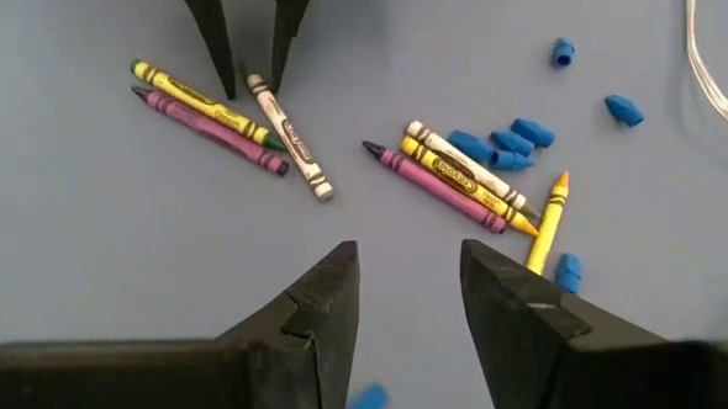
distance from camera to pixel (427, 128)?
23.0 cm.
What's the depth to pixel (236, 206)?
20.5 cm.
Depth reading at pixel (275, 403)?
4.1 cm.
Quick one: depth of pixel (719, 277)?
23.2 cm.
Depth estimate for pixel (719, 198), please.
24.5 cm.
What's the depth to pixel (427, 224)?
21.6 cm.
